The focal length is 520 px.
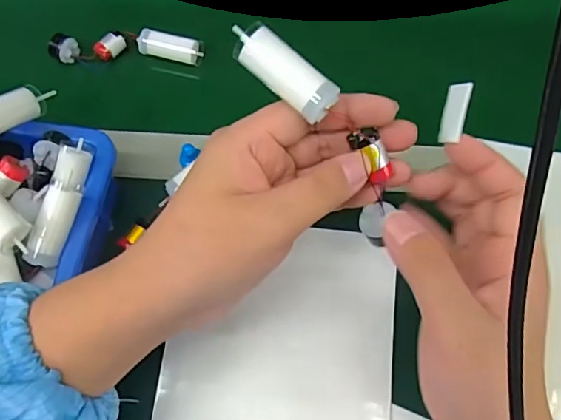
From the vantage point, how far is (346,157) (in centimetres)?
26.0

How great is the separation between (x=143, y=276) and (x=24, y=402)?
6.9 cm

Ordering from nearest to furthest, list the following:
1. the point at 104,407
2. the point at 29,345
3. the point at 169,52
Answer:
the point at 29,345 → the point at 104,407 → the point at 169,52

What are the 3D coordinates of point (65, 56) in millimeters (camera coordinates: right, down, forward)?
(-184, -131, 446)

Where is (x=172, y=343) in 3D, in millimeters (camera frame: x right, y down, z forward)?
(-72, 89, 348)

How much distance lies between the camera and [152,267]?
0.239 meters

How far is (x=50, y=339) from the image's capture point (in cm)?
23.4

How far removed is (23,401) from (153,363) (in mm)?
133

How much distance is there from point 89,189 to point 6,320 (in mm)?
116

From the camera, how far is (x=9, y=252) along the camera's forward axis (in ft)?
0.965

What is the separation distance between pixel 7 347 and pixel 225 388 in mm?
155

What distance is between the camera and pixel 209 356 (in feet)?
1.142

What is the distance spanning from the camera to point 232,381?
0.343 meters

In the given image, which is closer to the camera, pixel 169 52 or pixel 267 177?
pixel 267 177

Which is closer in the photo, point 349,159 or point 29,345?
point 29,345

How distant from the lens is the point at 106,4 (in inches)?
25.63

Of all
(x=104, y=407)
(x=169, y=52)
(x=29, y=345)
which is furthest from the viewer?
(x=169, y=52)

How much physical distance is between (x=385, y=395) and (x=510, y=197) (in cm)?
15.5

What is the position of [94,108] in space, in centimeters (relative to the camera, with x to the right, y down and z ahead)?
(-16.9, -9.2, 47.3)

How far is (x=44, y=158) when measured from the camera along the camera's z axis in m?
0.334

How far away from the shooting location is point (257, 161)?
0.253 m

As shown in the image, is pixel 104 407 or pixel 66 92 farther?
pixel 66 92

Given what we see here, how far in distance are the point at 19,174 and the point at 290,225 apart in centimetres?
17.8
